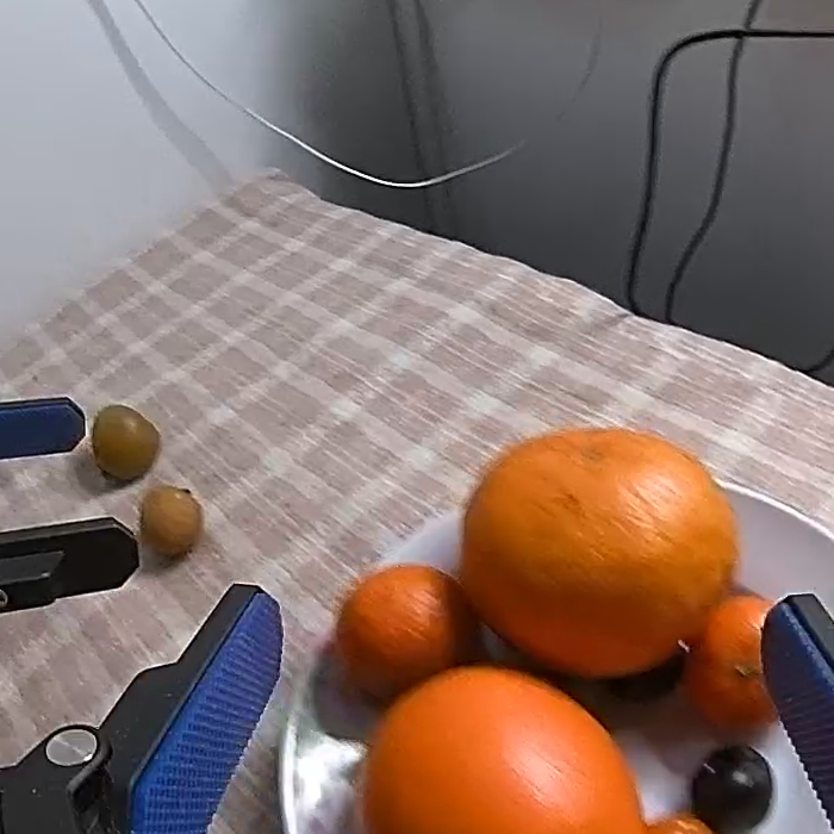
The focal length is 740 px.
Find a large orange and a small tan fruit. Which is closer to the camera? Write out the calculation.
Large orange: pixel (601, 537), depth ≈ 16.2 cm
Small tan fruit: pixel (169, 510), depth ≈ 26.1 cm
Depths: 16.2 < 26.1
Answer: large orange
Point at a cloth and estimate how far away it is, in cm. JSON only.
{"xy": [329, 371], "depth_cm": 33.8}
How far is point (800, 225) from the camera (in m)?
0.409
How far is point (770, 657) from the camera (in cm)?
10.9
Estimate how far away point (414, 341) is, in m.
0.345
